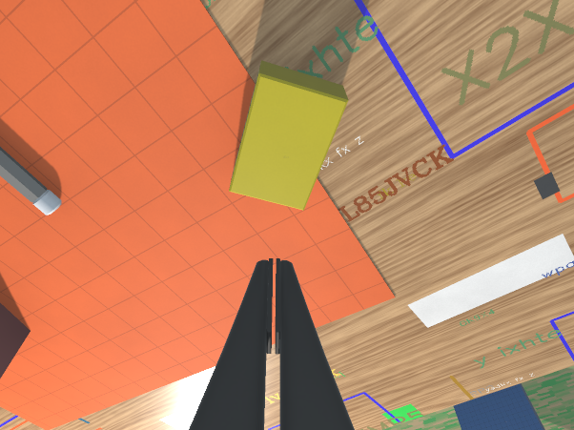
the pencil seen at (11,171) approach depth from the gripper tips = 83 mm
side shift to align with the block seen at (286,135) = 4 mm to the right
the pencil seen at (11,171) left-right relation to gripper = left
left/right shift for pixel (261,102) = 5 mm to the left
the block seen at (286,135) along-axis offset from the gripper tips = 70 mm
